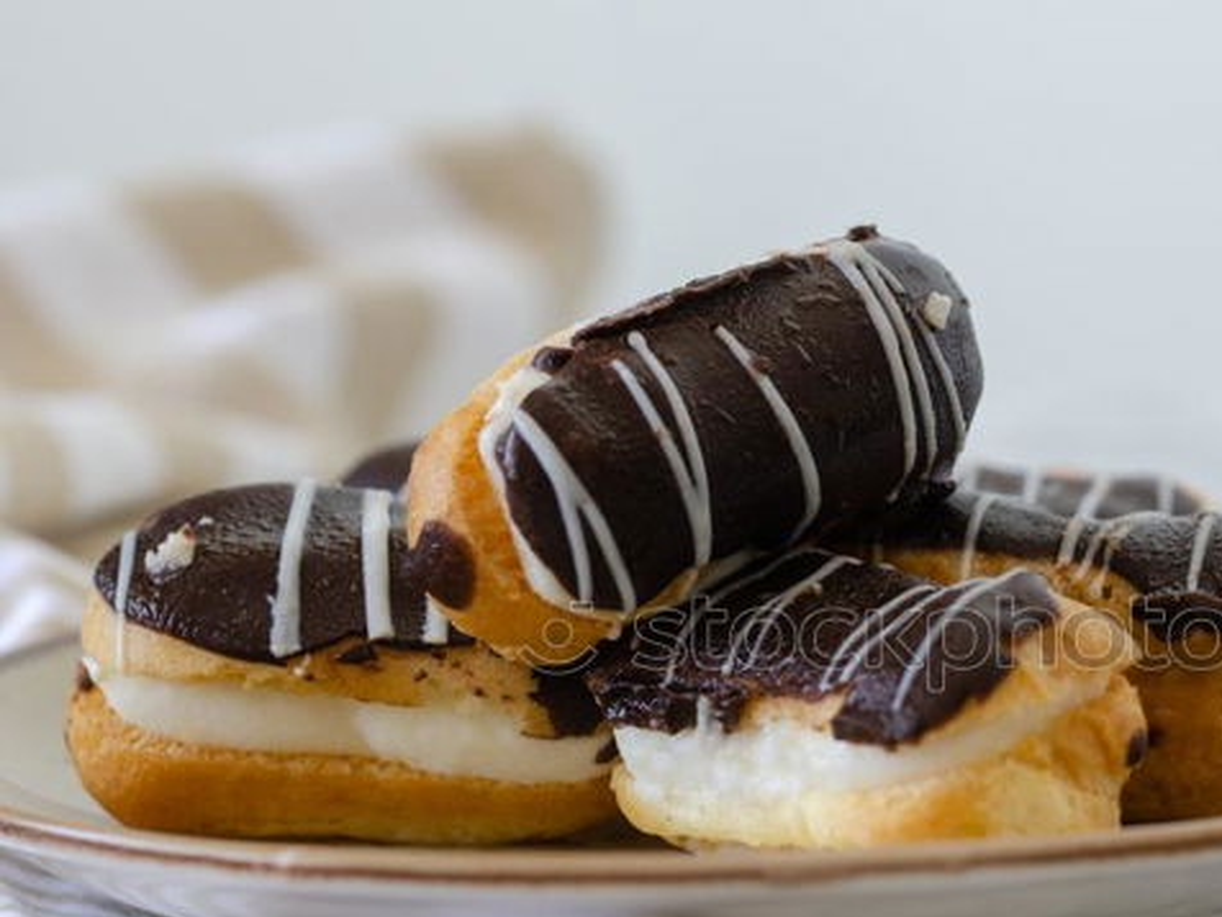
The depth of the white icing drizzle at [886, 345] is 489 millimetres.
The camera sees the cream filling at [350, 728] at a depth of 494 millimetres.
Between the chocolate eclair at [1213, 633] and the chocolate glaze topping at [1210, 566], the distance is 10 millimetres.
From the look of it, the chocolate eclair at [1213, 633] is 488 millimetres from the camera.
Measured from the camera, the chocolate glaze topping at [1210, 566] is 491 millimetres away.
Pixel [286, 753] is at a depth of 494 millimetres.
The camera depth at pixel [637, 692] is 472 millimetres.
The estimated distance from the white icing drizzle at [886, 345] to pixel [360, 723] is 91 millimetres.
